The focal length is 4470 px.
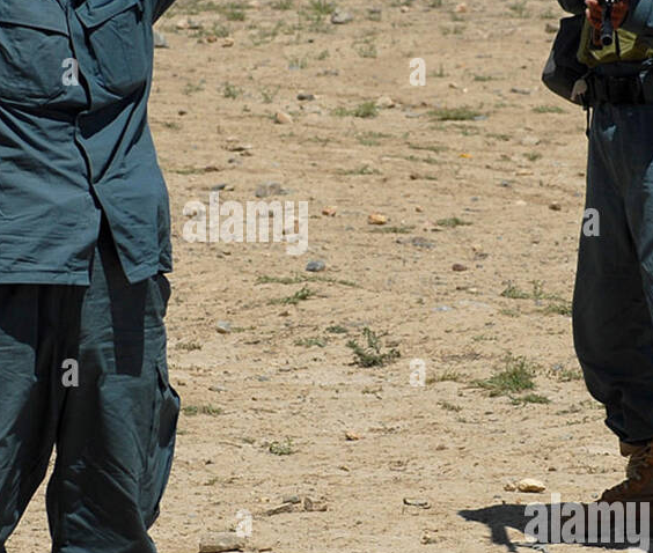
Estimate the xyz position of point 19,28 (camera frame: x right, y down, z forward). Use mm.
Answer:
(-543, -439, 7898)

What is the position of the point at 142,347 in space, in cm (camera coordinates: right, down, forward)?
(-32, 13, 789)

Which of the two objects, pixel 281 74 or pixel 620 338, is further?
pixel 281 74

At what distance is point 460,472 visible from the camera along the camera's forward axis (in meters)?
13.4

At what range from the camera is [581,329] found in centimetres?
1211

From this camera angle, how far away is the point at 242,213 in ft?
61.7

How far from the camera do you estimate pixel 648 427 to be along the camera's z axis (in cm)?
1211

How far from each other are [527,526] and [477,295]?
457cm

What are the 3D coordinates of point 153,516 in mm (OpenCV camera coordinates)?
(-317, 440, 8183)

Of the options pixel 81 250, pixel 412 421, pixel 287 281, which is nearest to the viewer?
pixel 81 250

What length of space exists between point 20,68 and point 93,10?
0.66ft

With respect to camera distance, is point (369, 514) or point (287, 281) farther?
point (287, 281)

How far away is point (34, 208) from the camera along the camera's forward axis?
304 inches

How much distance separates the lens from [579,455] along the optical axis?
1359 centimetres

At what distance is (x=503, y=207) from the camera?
1914 cm

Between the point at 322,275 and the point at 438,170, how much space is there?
289 cm

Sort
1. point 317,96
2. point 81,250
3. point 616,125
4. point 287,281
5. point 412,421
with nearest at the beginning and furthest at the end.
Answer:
point 81,250, point 616,125, point 412,421, point 287,281, point 317,96

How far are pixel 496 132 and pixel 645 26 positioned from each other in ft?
33.9

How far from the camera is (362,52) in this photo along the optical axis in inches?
936

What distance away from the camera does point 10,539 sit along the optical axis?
485 inches

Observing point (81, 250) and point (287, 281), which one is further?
point (287, 281)

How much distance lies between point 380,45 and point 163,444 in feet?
52.7

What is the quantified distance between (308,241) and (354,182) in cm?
154
